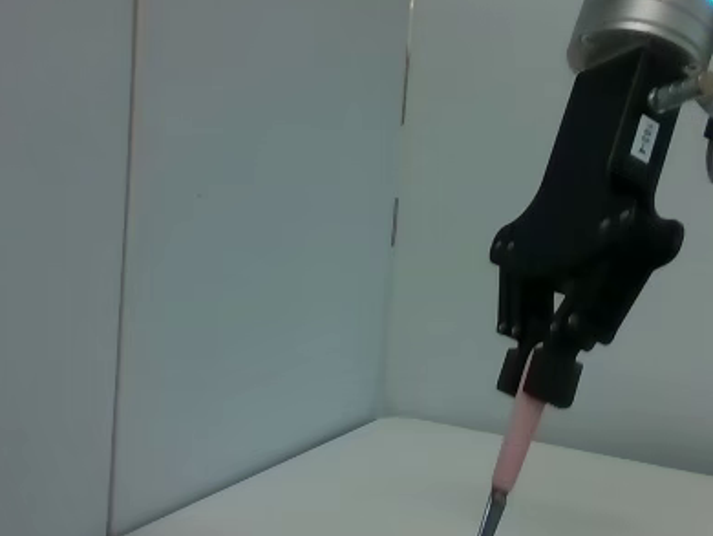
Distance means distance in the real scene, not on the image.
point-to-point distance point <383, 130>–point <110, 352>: 16 inches.
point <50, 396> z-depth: 24 inches.
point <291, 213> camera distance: 33 inches.
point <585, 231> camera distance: 17 inches.
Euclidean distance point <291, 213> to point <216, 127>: 5 inches.
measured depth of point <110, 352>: 26 inches.
